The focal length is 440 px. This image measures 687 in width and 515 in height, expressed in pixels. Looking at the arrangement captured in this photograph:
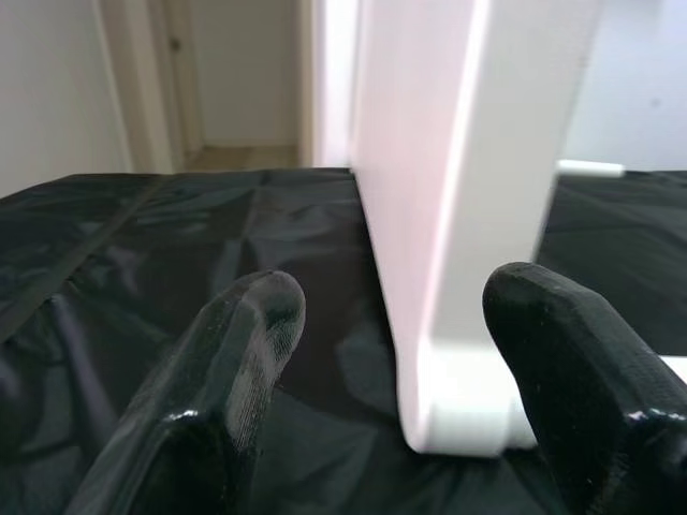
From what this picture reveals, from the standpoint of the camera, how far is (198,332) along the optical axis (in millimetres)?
70

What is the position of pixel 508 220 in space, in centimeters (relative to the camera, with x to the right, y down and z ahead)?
(5.7, -1.3, 15.8)

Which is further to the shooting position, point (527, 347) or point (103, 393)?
point (103, 393)

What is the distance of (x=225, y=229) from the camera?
0.391 meters

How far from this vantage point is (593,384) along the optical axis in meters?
0.063

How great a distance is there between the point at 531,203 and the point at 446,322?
5.6 cm

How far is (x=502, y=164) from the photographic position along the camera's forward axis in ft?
0.489

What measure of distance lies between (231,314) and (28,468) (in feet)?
0.514

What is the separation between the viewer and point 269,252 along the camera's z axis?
0.349 meters

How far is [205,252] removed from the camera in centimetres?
34.5

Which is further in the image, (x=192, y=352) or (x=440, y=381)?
(x=440, y=381)

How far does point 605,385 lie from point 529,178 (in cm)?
10.5

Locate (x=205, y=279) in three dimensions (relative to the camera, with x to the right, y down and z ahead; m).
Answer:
(-0.102, 0.016, 0.305)

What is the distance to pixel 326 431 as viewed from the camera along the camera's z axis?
0.186 meters

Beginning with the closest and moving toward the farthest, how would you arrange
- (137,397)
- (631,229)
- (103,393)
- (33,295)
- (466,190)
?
(137,397) < (466,190) < (103,393) < (33,295) < (631,229)

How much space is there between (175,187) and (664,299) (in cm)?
47.4

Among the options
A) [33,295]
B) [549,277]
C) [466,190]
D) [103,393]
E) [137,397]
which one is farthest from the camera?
[33,295]

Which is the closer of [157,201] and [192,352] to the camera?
[192,352]

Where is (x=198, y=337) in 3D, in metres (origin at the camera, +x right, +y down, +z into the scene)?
(-0.024, 0.013, 0.068)

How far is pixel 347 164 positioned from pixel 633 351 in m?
0.596

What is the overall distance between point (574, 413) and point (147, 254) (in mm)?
332

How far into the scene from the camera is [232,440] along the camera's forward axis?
6.1cm

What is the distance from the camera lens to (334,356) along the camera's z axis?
23.3 centimetres
